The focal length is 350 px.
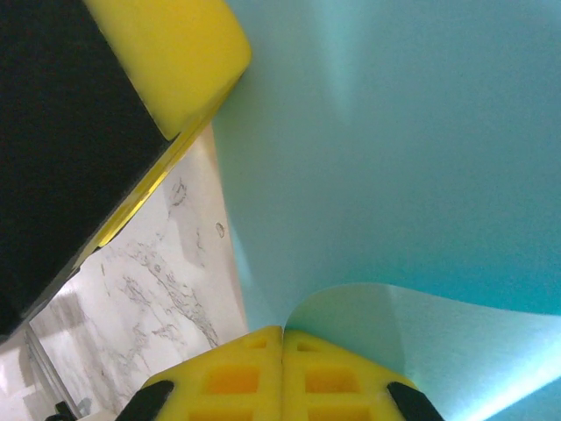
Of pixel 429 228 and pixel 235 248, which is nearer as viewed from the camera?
pixel 429 228

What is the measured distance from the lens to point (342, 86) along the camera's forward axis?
7.2 cm

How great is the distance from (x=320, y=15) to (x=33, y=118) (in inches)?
2.26

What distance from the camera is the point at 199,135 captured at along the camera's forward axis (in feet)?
0.34

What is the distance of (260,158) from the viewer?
0.308 feet

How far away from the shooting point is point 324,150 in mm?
79

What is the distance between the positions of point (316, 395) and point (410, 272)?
3.0 centimetres

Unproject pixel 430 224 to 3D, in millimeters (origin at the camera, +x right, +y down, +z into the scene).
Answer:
(28, 2, 65)

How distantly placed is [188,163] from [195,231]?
2.4 cm

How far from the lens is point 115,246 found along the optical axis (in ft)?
0.62

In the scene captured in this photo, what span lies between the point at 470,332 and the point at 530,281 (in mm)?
14

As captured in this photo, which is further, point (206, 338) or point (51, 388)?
point (51, 388)

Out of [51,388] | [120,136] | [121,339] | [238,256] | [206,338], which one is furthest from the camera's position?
[51,388]

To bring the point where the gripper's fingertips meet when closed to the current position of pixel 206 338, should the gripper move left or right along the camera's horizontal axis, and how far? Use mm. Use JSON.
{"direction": "left", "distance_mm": 30}

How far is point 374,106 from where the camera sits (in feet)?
0.22

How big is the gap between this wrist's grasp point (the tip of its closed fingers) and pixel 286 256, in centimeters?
2.4

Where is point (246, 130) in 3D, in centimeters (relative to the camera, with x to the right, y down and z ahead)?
(-0.9, -2.3, 9.6)

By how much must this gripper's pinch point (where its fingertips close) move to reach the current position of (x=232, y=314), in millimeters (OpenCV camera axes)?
(-17, -1, 26)

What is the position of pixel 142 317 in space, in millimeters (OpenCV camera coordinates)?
(-72, 54, 180)

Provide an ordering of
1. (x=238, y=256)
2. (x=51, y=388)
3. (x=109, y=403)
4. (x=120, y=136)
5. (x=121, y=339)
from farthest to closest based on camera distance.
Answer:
(x=51, y=388), (x=109, y=403), (x=121, y=339), (x=238, y=256), (x=120, y=136)

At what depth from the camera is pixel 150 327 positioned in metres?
0.17

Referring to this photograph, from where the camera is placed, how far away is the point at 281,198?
0.09m

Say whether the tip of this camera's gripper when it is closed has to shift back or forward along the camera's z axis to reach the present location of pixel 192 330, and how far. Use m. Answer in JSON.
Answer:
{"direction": "forward", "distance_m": 0.049}

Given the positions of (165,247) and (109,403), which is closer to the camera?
(165,247)

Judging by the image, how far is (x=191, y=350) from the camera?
0.482 feet

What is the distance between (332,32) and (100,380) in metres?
0.30

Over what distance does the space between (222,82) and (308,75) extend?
0.02m
